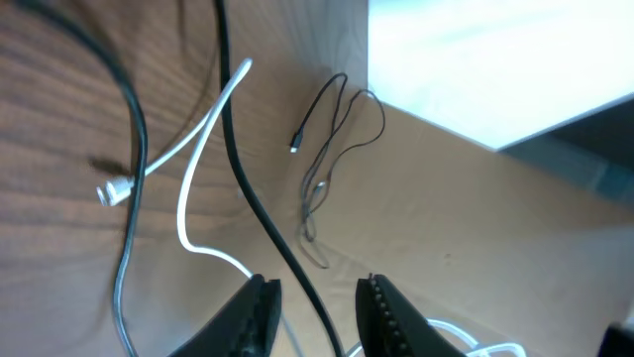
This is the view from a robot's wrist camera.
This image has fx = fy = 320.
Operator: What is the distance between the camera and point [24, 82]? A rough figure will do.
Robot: 11 centimeters
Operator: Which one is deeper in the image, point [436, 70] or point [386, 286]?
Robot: Point [436, 70]
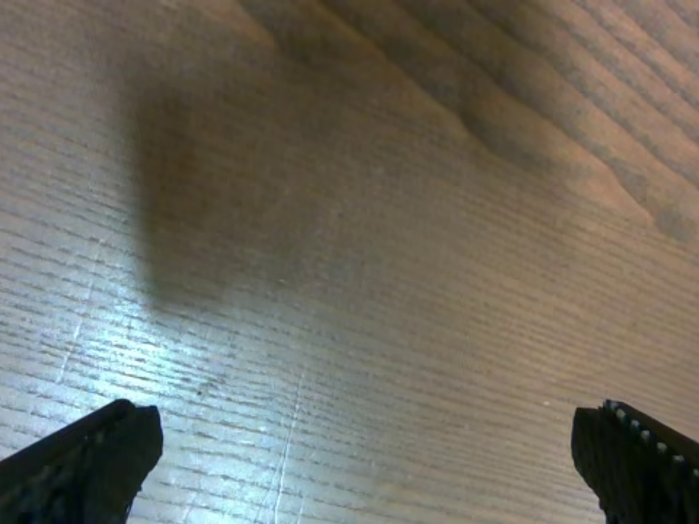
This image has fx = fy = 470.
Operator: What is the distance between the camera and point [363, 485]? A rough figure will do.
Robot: 18 centimeters
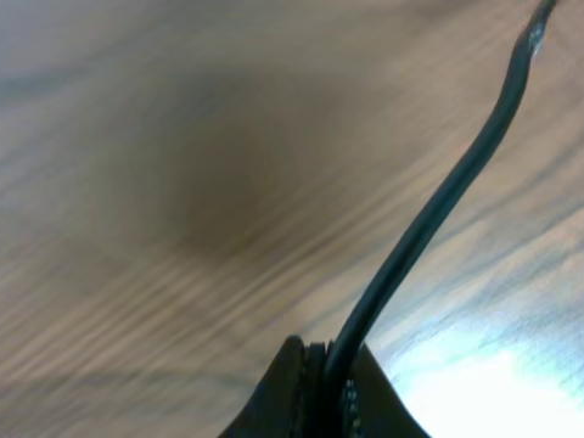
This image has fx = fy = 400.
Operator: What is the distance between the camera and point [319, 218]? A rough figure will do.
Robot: 17 centimeters
